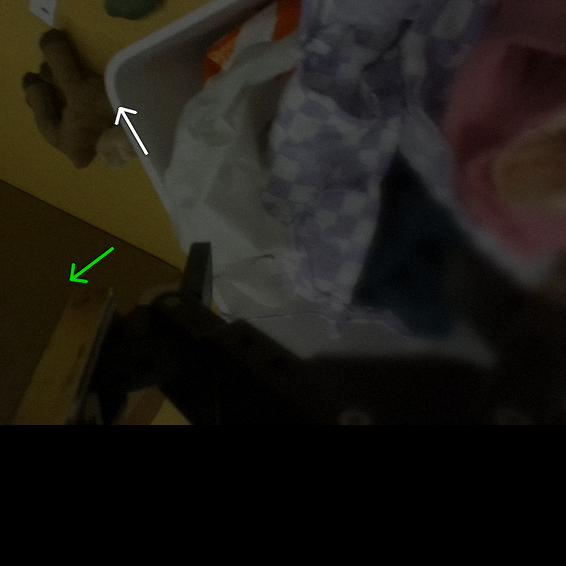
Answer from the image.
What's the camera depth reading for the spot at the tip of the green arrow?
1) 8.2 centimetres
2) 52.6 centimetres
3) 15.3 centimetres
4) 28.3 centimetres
2)
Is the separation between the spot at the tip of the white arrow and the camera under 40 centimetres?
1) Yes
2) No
1)
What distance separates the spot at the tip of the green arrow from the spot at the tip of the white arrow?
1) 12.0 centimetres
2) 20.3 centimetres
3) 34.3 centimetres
3)
